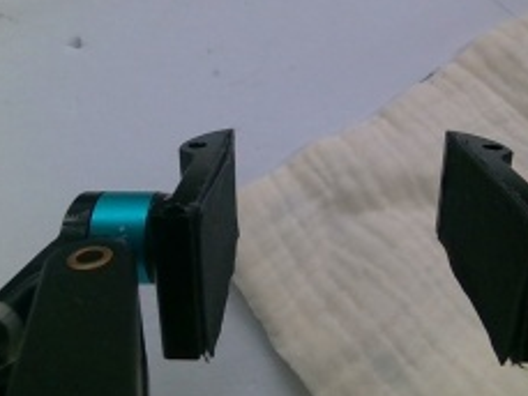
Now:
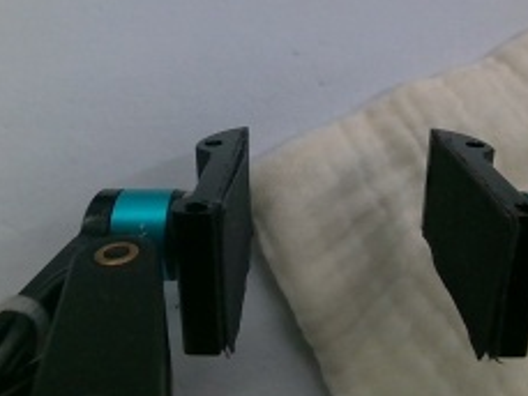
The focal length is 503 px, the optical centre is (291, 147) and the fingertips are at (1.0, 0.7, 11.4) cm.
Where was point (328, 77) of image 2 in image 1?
[262, 143]
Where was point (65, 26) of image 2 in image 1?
[75, 130]
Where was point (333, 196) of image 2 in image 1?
[266, 222]
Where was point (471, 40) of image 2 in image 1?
[359, 104]
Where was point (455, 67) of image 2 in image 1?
[348, 126]
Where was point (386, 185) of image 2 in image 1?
[303, 212]
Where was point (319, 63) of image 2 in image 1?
[252, 133]
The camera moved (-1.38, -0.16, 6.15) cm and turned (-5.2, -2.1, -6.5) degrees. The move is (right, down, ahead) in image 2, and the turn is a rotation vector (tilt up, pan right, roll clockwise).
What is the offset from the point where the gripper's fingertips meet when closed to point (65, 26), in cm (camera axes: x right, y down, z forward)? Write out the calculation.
In image 1: (75, 130)
Lens distortion: small
With the camera's turn undone = (75, 130) rotated by (5.2, 2.1, 6.5) degrees = (100, 61)
Disparity in x = 100 - 65 = 35 px
Pixels from centre = 100 - 291 = -191 px
Depth = (focal length * move right - pixels from centre * move ahead) / disparity = (503 * (-1.38) - (-191) * 6.15) / 35 = (-694.14 - (-1174.65)) / 35 = 480.51 / 35 = 13.7 cm
Right of the camera = (x - centre x) * depth / focal length = (65 - 291) * 13.7 / 503 = -6.2 cm
Down from the camera = (y - centre y) * depth / focal length = (26 - 147) * 13.7 / 503 = -3.3 cm
From the fingertips = (right, down, depth) - fingertips = (-6.2, -3.3, 13.7) - (1.0, 0.7, 11.4) = (-7.2, -4.0, 2.3) cm
Would the fingertips close on that exact spot? no
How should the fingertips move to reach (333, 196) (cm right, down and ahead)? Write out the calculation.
In image 1: (266, 222)
Lens distortion: small
With the camera's turn undone = (266, 222) rotated by (5.2, 2.1, 6.5) degrees = (279, 174)
Disparity in x = 279 - 333 = -54 px
Pixels from centre = 279 - 291 = -12 px
Depth = (focal length * move right - pixels from centre * move ahead) / disparity = (503 * (-1.38) - (-12) * 6.15) / (-54) = (-694.14 - (-73.8)) / (-54) = -620.34 / (-54) = 11.5 cm
Right of the camera = (x - centre x) * depth / focal length = (333 - 291) * 11.5 / 503 = 1.0 cm
Down from the camera = (y - centre y) * depth / focal length = (196 - 147) * 11.5 / 503 = 1.1 cm
From the fingertips = (right, down, depth) - fingertips = (1.0, 1.1, 11.5) - (1.0, 0.7, 11.4) = (0.0, 0.4, 0.1) cm
Would the fingertips close on that exact spot? yes
